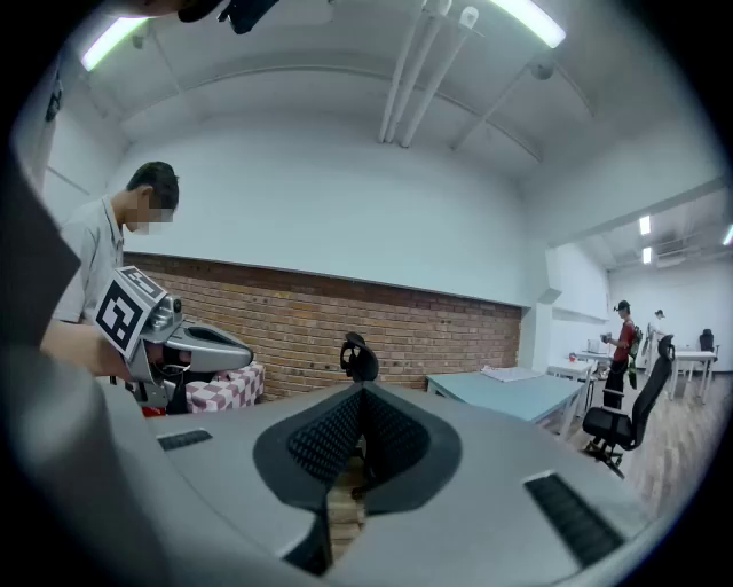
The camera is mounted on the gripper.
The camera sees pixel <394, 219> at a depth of 1.21 metres.
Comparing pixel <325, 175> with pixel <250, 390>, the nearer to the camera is pixel <250, 390>.
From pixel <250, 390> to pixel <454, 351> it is 1.50 metres.
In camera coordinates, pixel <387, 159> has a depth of 1.27 metres.
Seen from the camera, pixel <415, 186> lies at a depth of 1.28 metres.
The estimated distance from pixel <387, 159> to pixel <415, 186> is 0.34 metres.
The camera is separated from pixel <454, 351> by 1.33 metres.
